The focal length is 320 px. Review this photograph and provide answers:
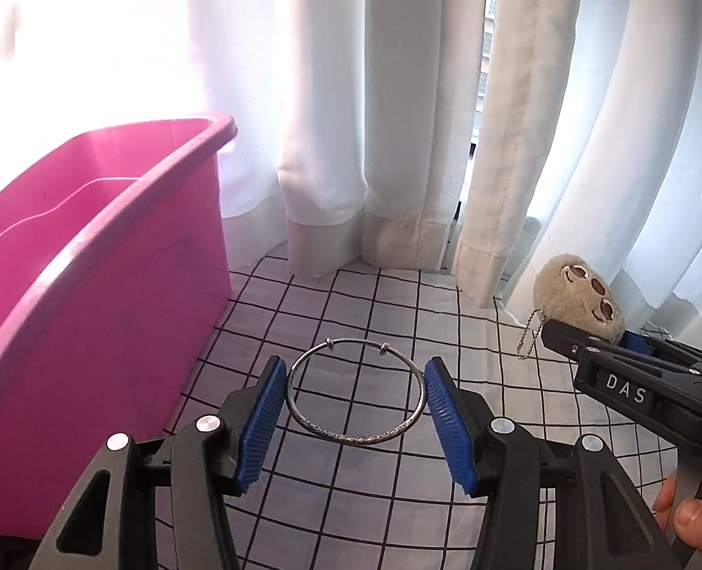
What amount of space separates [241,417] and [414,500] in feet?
0.638

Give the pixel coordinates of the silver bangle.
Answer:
[356, 393]

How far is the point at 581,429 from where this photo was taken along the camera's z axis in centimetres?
23.8

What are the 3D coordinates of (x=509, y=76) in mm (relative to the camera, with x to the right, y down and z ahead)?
(126, -167, 193)

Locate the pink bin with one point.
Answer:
[96,268]

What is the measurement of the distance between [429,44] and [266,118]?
0.167 m

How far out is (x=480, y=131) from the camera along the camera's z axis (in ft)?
0.777

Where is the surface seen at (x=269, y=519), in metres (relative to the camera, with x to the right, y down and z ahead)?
(-0.061, 0.173, 0.184)

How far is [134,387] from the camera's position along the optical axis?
17.5 centimetres

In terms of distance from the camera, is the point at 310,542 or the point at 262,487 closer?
the point at 310,542

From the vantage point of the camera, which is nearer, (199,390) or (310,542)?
(310,542)

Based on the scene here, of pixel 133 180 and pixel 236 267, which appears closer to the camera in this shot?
pixel 133 180

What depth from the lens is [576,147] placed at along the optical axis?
0.682ft

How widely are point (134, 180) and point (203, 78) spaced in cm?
14.2

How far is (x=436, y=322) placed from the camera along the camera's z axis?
33.0 centimetres

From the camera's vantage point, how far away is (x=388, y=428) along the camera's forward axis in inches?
9.70

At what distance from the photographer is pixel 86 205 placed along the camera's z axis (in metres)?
0.276

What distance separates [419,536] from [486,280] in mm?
258

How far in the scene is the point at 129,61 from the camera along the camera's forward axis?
24.7 centimetres
